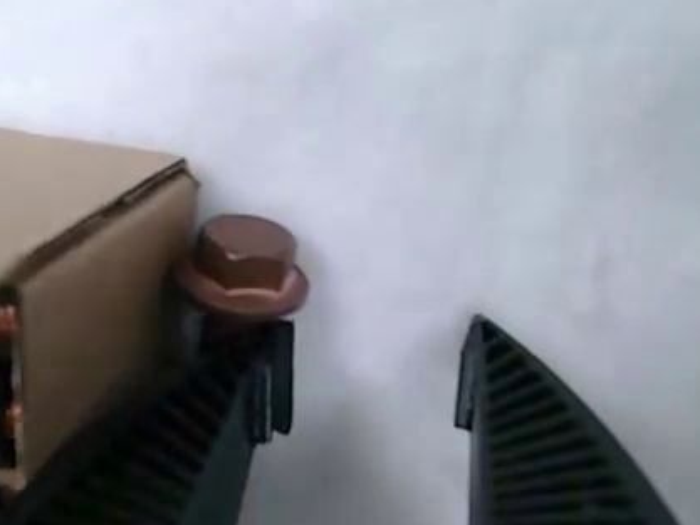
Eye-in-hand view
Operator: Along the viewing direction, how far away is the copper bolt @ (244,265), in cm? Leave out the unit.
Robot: 11.4
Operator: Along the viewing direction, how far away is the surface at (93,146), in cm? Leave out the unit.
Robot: 12.7
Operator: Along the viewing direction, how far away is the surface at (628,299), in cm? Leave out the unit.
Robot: 12.8
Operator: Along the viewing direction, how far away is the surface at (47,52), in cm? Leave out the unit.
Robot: 12.5
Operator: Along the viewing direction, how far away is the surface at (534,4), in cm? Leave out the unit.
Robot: 11.5
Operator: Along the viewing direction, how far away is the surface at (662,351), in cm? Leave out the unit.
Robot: 13.0
